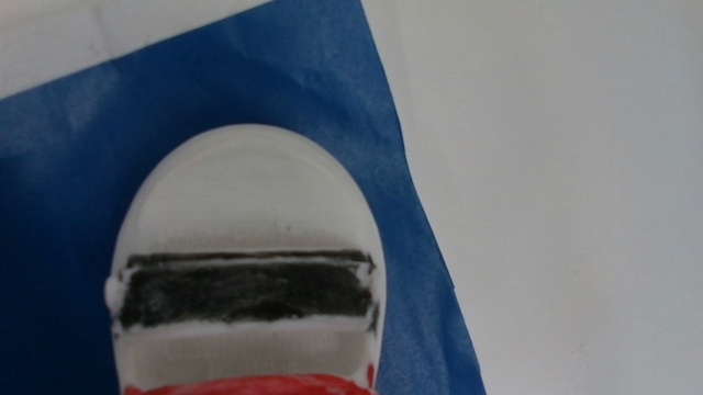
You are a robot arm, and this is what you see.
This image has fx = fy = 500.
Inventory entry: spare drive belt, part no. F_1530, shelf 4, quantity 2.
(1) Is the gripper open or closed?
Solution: It can't be told from this photo, as no pair of gripper jaws is clearly visible.
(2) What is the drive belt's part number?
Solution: F_1530
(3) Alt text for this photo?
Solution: A rounded white object with a black band and a red part, seen over a blue sheet on a pale surface.
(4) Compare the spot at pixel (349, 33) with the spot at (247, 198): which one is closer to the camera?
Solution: The spot at (247, 198).
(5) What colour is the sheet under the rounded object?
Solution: The sheet is blue.
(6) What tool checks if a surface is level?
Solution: A spirit level
